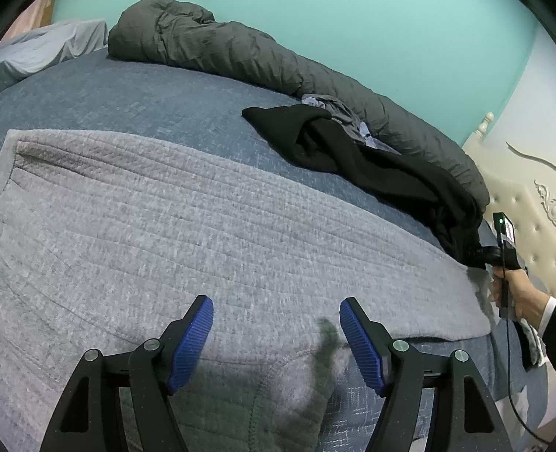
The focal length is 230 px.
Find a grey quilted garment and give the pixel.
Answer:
(171, 222)

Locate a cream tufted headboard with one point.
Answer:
(525, 208)

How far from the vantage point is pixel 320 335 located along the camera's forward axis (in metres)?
0.131

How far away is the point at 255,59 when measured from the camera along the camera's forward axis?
50.7 centimetres

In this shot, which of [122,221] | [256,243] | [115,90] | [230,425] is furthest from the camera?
[115,90]

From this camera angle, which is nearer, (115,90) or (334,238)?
(334,238)

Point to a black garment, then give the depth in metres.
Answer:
[366,159], 0.392 metres

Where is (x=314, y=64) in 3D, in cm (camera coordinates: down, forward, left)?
(-52.3, 59.2, -11.8)

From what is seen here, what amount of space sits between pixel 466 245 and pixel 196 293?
0.554 m

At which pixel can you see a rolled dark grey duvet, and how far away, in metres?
(237, 48), 0.479 metres

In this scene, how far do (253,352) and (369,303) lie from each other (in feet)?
0.388

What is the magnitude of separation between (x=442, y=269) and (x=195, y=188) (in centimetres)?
38.0

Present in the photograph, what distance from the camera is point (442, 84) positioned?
790mm

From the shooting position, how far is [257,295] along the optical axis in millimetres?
142

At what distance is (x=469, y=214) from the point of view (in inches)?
16.07

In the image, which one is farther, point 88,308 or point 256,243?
point 256,243

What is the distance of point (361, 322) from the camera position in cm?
8.8

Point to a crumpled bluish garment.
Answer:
[333, 108]

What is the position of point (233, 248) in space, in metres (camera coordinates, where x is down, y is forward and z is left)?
(0.016, 0.161, 0.032)

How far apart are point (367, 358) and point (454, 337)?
0.819 ft

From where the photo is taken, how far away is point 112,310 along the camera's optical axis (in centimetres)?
9.1

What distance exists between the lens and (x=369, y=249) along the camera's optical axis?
0.237m

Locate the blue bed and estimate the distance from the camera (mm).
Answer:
(135, 97), 297 mm
